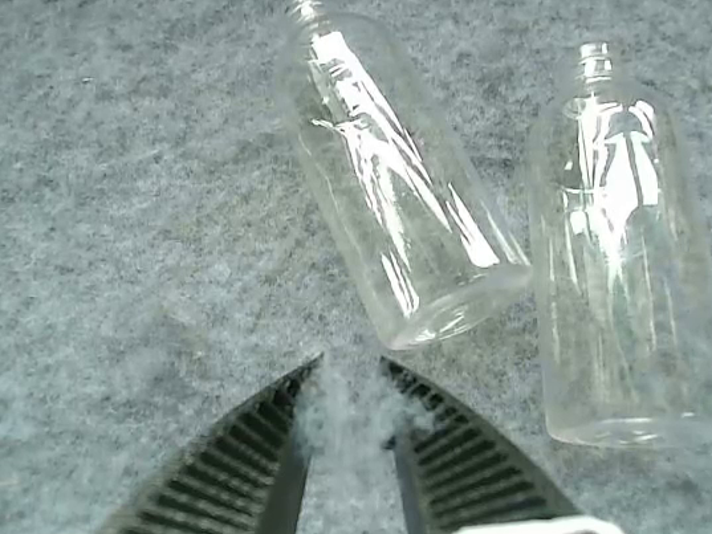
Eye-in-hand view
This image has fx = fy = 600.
I need the depth offset of the spot at (688, 12) relative to the spot at (546, 225), please. Give it in mm. Format: JSON
Answer: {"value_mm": 31}
I need the depth offset of the spot at (554, 145) relative to the spot at (110, 459), please. Give it in mm. Format: JSON
Answer: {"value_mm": 34}
I need the depth offset of the spot at (206, 244) relative to the spot at (659, 427), please. Give it in mm. Format: JSON
Answer: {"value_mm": 27}
